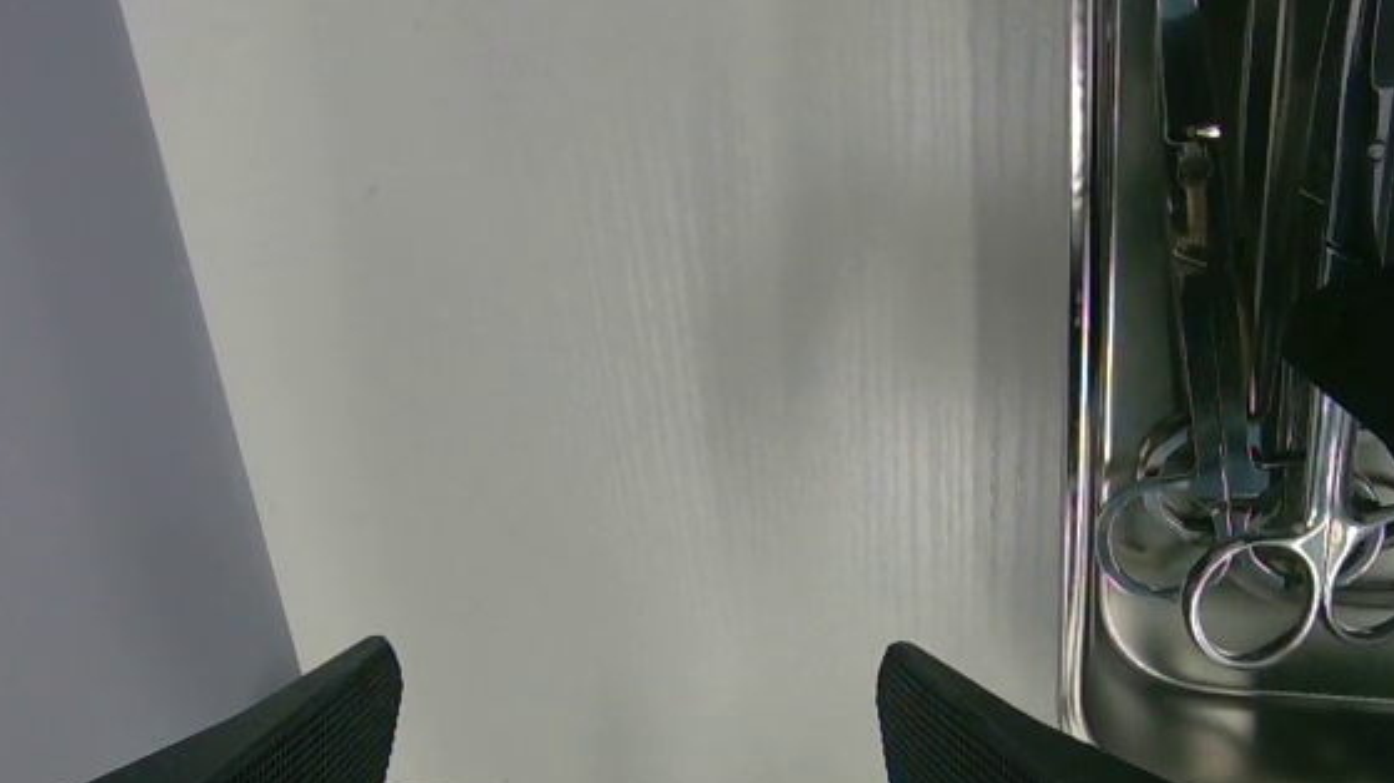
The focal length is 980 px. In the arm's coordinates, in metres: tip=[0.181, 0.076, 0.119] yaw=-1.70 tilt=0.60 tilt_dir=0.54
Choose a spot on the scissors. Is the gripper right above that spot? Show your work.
Scissors: at (1322, 539)
Spot straight below the gripper: (814, 450)
Gap right in the picture ~ 0.109 m
Gap up in the picture ~ -0.004 m
Picture right, in the arm's axes = (cos(yaw), sin(yaw)) = (cos(-1.70), sin(-1.70)) = (-0.129, -0.992)
Picture up, in the arm's axes = (-sin(yaw), cos(yaw)) = (0.992, -0.129)
Move = gap right * picture right + gap up * picture up = 0.109 * (-0.129, -0.992) + (-0.004) * (0.992, -0.129) = (-0.018, -0.108) m
Target = tip + move = (0.181, 0.076) + (-0.018, -0.108) = (0.163, -0.032) m
Distance to move = sqrt((-0.018)**2 + (-0.108)**2) = 0.109 m
Lined up (within 0.02 m)? 0.109 >= 0.02, so no
